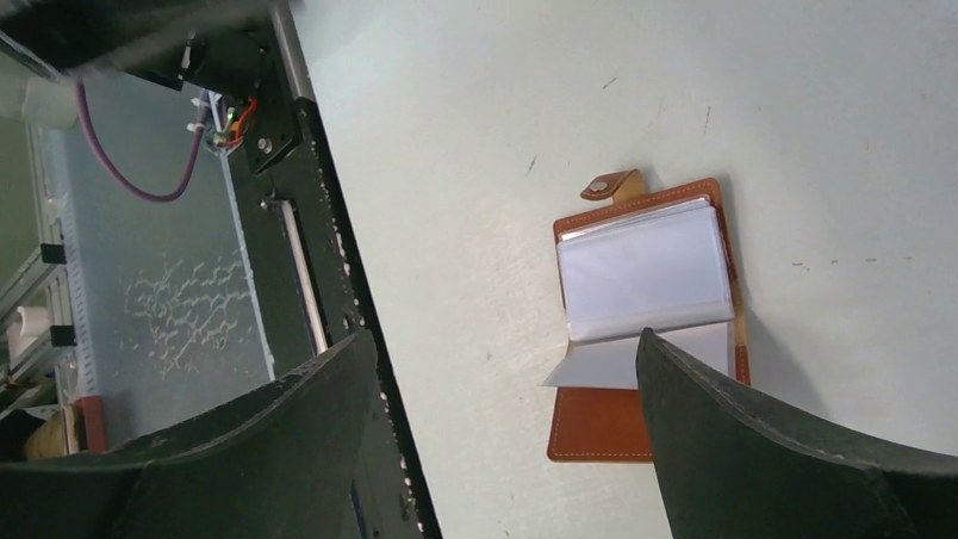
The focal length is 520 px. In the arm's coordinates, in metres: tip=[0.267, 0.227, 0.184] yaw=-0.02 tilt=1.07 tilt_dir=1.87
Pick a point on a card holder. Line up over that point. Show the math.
Card holder: pixel (598, 423)
Where the gripper would land: (654, 339)
Offset right in the image: about -0.017 m
Offset up in the image: about -0.042 m
Image right, in the arm's axes = (cos(yaw), sin(yaw)) = (cos(-0.02), sin(-0.02)) = (1.000, -0.020)
Image up, in the arm's axes = (-sin(yaw), cos(yaw)) = (0.020, 1.000)
Move = offset right * image right + offset up * image up = -0.017 * (1.000, -0.020) + (-0.042) * (0.020, 1.000) = (-0.018, -0.042) m
Goal = tip + move = (0.267, 0.227) + (-0.018, -0.042) = (0.249, 0.185) m
Length of the move = sqrt((-0.018)^2 + (-0.042)^2) = 0.046 m
Lined up before the move (within 0.02 m)? 0.046 >= 0.02, so no
